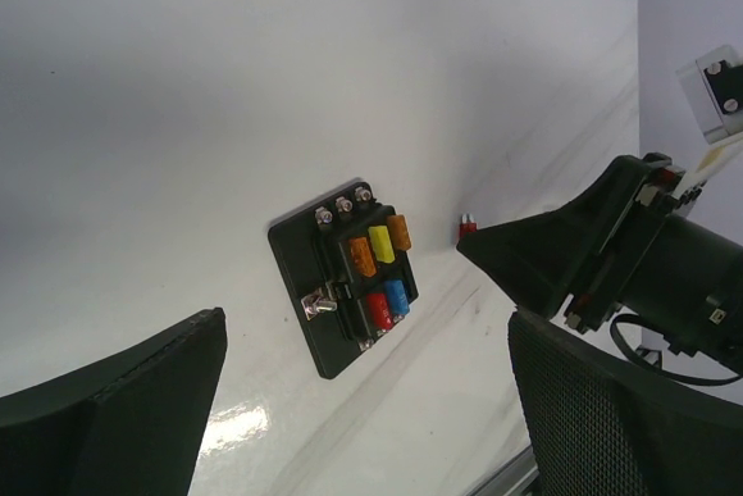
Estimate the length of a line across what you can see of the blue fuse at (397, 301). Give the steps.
True size: about 1.9 cm
Edges: (393, 281), (401, 316)
Apparent size = sqrt((401 - 393)^2 + (316 - 281)^2) = 36 px
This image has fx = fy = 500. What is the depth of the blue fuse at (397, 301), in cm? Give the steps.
Distance = focal length * true size / apparent size = 500 * 1.9 / 36 = 26.4 cm
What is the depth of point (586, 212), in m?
0.260
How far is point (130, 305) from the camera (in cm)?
18.7
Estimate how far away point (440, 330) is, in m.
0.330
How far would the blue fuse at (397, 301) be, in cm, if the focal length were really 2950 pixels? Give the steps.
Distance = focal length * true size / apparent size = 2950 * 1.9 / 36 = 155.7 cm
